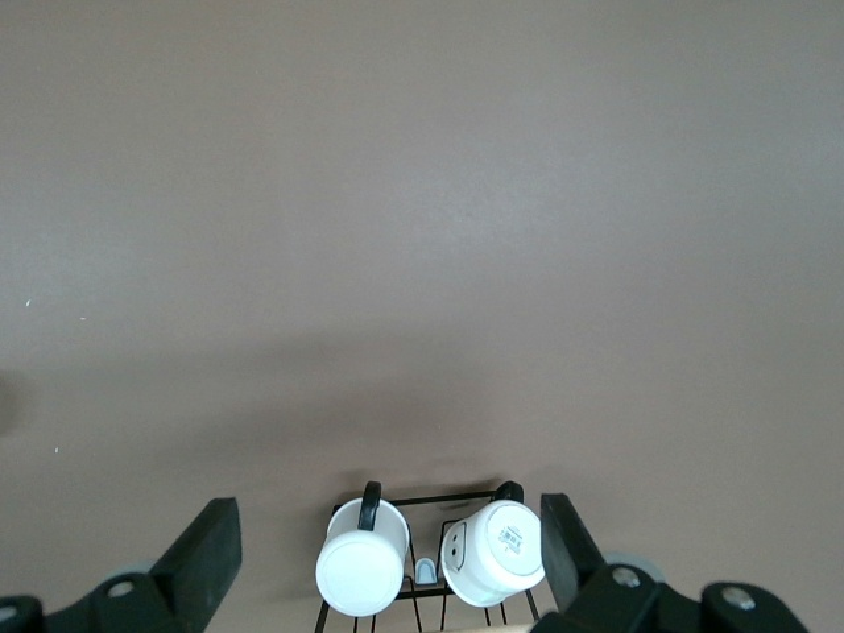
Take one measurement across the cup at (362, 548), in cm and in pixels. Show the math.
Real size: about 8.3 cm
Edge pixels: (326, 537), (404, 562)
Apparent size = sqrt((404 - 326)^2 + (562 - 537)^2) = 82 px
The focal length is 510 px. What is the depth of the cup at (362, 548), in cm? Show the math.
Distance = focal length * real size / apparent size = 510 * 8.3 / 82 = 51.6 cm
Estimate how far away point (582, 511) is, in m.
0.66
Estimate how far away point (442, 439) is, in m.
0.65
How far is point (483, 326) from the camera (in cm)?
62.9
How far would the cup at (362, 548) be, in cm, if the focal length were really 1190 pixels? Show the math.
Distance = focal length * real size / apparent size = 1190 * 8.3 / 82 = 120.5 cm
